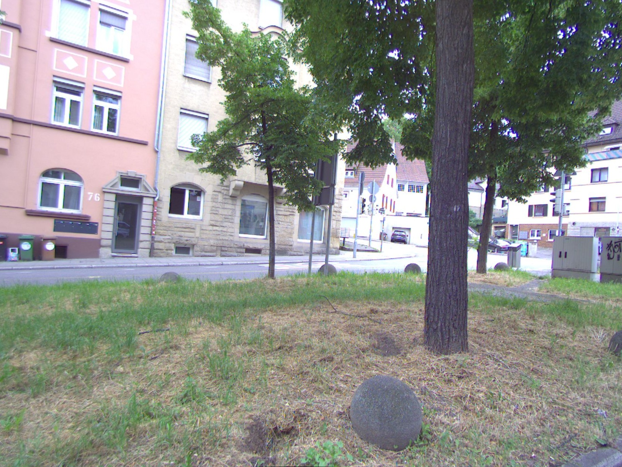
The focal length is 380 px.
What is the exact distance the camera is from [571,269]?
40.9 ft

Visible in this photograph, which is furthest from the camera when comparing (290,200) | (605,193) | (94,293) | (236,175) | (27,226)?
(605,193)

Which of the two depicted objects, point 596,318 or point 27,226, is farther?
point 27,226

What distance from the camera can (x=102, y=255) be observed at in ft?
51.0

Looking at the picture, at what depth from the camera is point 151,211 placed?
1638 cm

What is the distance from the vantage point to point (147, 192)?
16.3m

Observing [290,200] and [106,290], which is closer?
[106,290]

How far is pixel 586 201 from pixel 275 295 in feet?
158

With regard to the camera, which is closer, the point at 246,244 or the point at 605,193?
the point at 246,244

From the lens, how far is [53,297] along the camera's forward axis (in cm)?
554

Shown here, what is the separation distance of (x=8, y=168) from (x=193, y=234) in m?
7.24

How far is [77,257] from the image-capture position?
568 inches

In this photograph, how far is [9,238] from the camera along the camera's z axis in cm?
1383

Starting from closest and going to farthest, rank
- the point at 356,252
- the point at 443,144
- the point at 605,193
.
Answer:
the point at 443,144, the point at 356,252, the point at 605,193

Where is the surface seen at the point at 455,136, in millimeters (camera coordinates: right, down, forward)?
(1513, -975, 4090)

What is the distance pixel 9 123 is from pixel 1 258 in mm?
4776

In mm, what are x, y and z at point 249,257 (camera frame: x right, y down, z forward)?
(-2737, 1017, 16913)

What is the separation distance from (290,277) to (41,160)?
12215 millimetres

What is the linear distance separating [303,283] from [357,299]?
134cm

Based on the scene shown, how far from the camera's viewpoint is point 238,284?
7048 millimetres

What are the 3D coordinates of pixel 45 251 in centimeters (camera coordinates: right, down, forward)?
(-995, 67, 1400)

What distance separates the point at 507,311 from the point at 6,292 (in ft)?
26.1

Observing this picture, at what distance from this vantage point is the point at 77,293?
6.13 m
